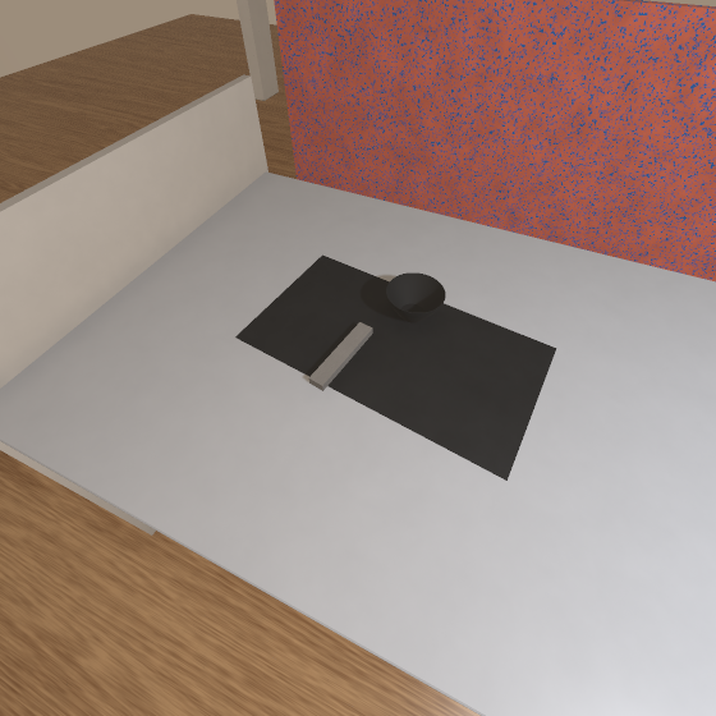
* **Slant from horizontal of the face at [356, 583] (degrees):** 0 deg
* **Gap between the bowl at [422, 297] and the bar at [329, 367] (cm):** 4.9 cm
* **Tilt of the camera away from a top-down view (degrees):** 38 deg
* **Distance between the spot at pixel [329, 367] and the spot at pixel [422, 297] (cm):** 22.8 cm
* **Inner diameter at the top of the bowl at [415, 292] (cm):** 9.9 cm
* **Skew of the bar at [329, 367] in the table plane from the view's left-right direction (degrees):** 56 deg
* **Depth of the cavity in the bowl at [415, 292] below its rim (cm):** 5.0 cm
